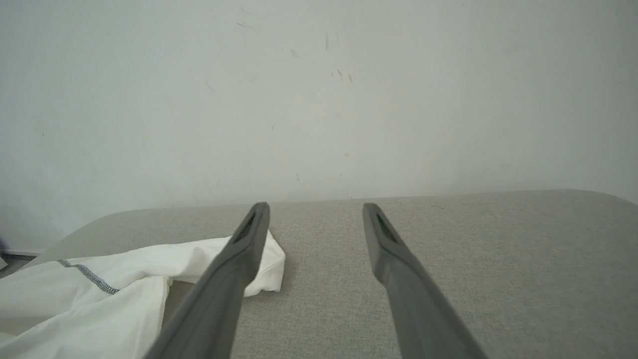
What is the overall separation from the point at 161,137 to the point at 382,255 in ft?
2.283

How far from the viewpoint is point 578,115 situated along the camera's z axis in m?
0.417

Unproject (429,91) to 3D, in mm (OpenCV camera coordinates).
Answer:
(205, -159, 448)

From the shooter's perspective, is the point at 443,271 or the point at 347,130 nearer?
the point at 443,271

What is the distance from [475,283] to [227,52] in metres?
0.550

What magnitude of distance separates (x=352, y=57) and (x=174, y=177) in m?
0.562

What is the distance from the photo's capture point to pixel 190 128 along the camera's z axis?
592 mm

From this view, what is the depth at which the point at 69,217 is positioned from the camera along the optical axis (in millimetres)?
888

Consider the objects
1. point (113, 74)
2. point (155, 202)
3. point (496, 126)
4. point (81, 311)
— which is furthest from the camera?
point (155, 202)

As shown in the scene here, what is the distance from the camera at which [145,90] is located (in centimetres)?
56.6

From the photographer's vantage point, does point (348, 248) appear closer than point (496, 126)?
Yes

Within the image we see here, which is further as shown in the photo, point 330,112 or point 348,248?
point 330,112

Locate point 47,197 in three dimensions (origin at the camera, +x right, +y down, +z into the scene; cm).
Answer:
(-99.6, 6.8, 85.7)

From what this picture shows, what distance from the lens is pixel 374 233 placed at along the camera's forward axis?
0.303ft

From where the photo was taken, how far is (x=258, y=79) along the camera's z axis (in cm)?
49.8

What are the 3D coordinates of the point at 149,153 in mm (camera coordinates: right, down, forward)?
(-455, -67, 658)

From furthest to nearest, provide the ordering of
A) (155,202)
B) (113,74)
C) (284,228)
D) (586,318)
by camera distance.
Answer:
(155,202)
(113,74)
(284,228)
(586,318)

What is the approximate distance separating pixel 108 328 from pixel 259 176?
1.415 ft

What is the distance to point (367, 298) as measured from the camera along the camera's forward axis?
0.826 ft

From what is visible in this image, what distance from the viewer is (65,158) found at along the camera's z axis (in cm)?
73.7

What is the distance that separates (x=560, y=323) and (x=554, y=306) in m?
0.018

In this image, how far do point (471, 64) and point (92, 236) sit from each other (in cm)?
78.8

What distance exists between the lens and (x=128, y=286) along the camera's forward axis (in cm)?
24.7
